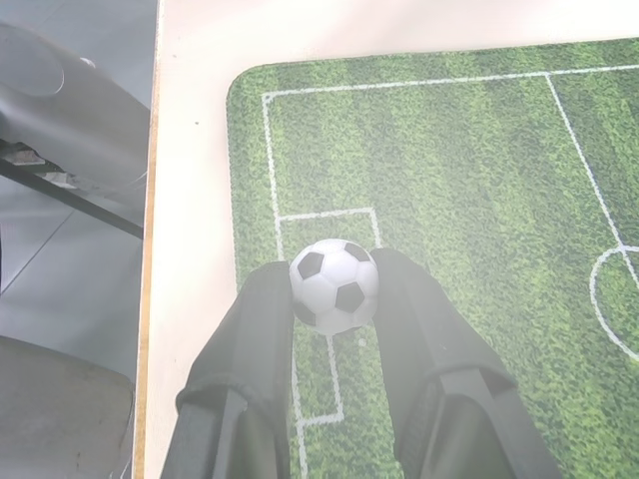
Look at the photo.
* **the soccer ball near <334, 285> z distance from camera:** 0.086m
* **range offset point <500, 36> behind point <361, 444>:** 0.057m
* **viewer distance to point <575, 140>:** 0.139m
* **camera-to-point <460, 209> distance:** 0.128m
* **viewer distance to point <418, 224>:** 0.127m
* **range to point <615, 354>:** 0.111m
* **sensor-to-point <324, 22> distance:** 0.163m
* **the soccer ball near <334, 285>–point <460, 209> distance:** 0.063m
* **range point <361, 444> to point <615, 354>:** 0.077m
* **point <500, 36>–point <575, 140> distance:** 0.054m
